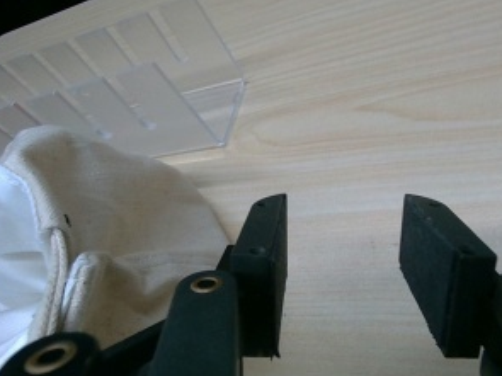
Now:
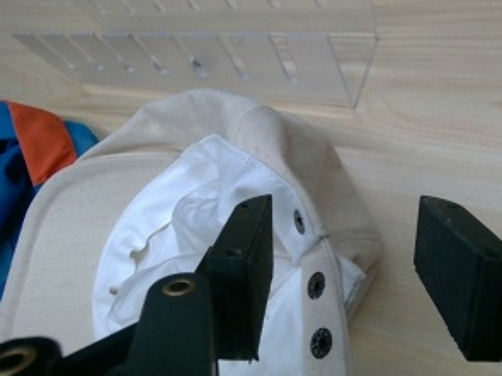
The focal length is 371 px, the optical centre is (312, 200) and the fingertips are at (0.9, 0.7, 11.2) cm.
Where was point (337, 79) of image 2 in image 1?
[189, 113]
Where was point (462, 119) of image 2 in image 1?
[328, 131]
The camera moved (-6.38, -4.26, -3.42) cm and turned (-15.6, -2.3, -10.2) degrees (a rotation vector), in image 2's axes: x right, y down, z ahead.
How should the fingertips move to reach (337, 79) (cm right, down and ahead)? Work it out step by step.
Same point in image 1: (189, 113)
Lens distortion: small
Without the rotation = (189, 113) rotated by (15.6, 2.3, 10.2) degrees = (221, -24)
Disparity in x = 221 - 337 = -116 px
Pixels from centre = 221 - 312 = -91 px
Depth = (focal length × move right - pixels from centre × move ahead) / disparity = (371 × (-6.38) - (-91) × (-3.42)) / (-116) = (-2366.98 - 311.22) / (-116) = -2678.2 / (-116) = 23.1 cm
Right of the camera = (x - centre x) × depth / focal length = (337 - 312) × 23.1 / 371 = 1.6 cm
Down from the camera = (y - centre y) × depth / focal length = (79 - 200) × 23.1 / 371 = -7.5 cm
From the fingertips = (right, down, depth) - fingertips = (1.6, -7.5, 23.1) - (0.9, 0.7, 11.2) = (0.7, -8.2, 11.9) cm
Would the fingertips close on that exact spot? no
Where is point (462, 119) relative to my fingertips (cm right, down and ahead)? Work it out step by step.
Same point in image 1: (328, 131)
Lens distortion: small
Without the rotation = (328, 131) rotated by (15.6, 2.3, 10.2) degrees = (368, 24)
Disparity in y = 24 - 119 = -95 px
Pixels from centre = 24 - 200 = -176 px
Depth = (focal length × move down - pixels from centre × move ahead) / disparity = (371 × (-4.26) - (-176) × (-3.42)) / (-95) = (-1580.46 - 601.92) / (-95) = -2182.38 / (-95) = 23.0 cm
Right of the camera = (x - centre x) × depth / focal length = (462 - 312) × 23.0 / 371 = 9.3 cm
Down from the camera = (y - centre y) × depth / focal length = (119 - 200) × 23.0 / 371 = -5.0 cm
From the fingertips = (right, down, depth) - fingertips = (9.3, -5.0, 23.0) - (0.9, 0.7, 11.2) = (8.4, -5.7, 11.8) cm
Would the fingertips close on that exact spot? no
